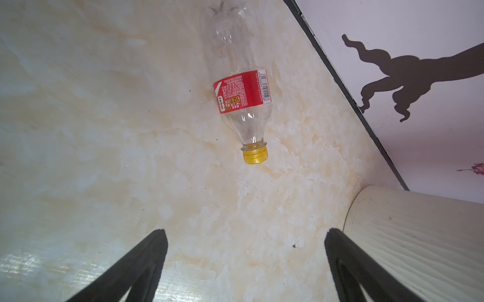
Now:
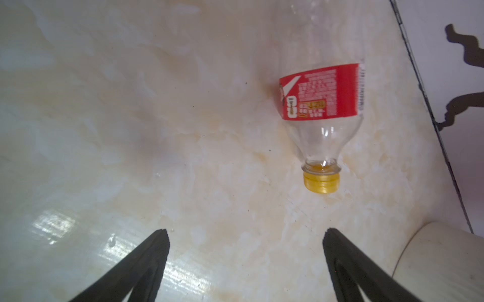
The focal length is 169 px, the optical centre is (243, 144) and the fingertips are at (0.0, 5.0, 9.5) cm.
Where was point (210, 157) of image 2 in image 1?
[167, 149]
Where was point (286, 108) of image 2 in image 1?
[219, 105]
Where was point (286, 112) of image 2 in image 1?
[219, 108]
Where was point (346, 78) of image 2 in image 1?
[250, 80]
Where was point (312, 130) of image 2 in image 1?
[237, 118]
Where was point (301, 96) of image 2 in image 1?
[224, 95]
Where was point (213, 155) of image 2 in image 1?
[170, 147]
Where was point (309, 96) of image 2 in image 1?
[229, 94]
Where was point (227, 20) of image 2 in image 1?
[168, 46]
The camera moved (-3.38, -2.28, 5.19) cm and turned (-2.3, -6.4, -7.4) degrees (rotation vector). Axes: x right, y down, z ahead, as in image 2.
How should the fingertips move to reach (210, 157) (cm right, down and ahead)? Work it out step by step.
Same point in image 1: (167, 149)
Lens distortion: small
Without the rotation = (167, 149) rotated by (2.3, 6.4, 7.4) degrees = (189, 134)
Shift in y = 134 - 157 = -23 px
Pixels from centre = 134 - 144 = -10 px
Depth = (focal length * move down - pixels from centre * move ahead) / shift = (169 * (-2.28) - (-10) * 5.19) / (-23) = (-385.32 - (-51.9)) / (-23) = -333.42 / (-23) = 14.5 cm
Right of the camera = (x - centre x) * depth / focal length = (210 - 243) * 14.5 / 169 = -2.8 cm
Down from the camera = (y - centre y) * depth / focal length = (157 - 144) * 14.5 / 169 = 1.1 cm
From the fingertips = (right, down, depth) - fingertips = (-2.8, 1.1, 14.5) - (0.0, 5.0, 9.5) = (-2.8, -3.9, 5.0) cm
Between the fingers? no
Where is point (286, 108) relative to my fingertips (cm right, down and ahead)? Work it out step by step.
Same point in image 1: (219, 105)
Lens distortion: small
Without the rotation = (219, 105) rotated by (2.3, 6.4, 7.4) degrees = (243, 97)
Shift in x = 243 - 286 = -43 px
Pixels from centre = 243 - 243 = 0 px
Depth = (focal length * move right - pixels from centre * move ahead) / shift = (169 * (-3.38) - 0 * 5.19) / (-43) = (-571.22 - 0) / (-43) = -571.22 / (-43) = 13.3 cm
Right of the camera = (x - centre x) * depth / focal length = (286 - 243) * 13.3 / 169 = 3.4 cm
Down from the camera = (y - centre y) * depth / focal length = (108 - 144) * 13.3 / 169 = -2.8 cm
From the fingertips = (right, down, depth) - fingertips = (3.4, -2.8, 13.3) - (0.0, 5.0, 9.5) = (3.4, -7.8, 3.8) cm
Between the fingers? no
